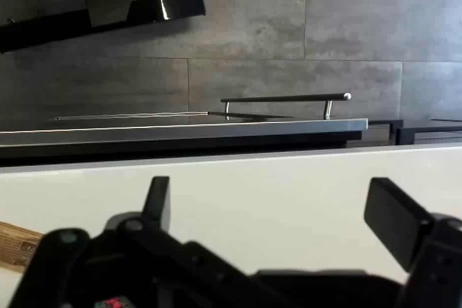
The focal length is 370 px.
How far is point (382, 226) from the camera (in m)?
0.146
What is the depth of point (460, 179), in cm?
55.4
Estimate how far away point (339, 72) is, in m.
1.460
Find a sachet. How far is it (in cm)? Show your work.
Position in the image: (8, 247)
Endpoints: (2, 267), (15, 225)
Size in the image = √((15 − 2)² + (267 − 225)²) = 44 px
Physical size ≈ 5.1 cm
Distance from the camera = focal length × physical size ÷ size in the image = 370 × 5.1 ÷ 44 = 42.9 cm
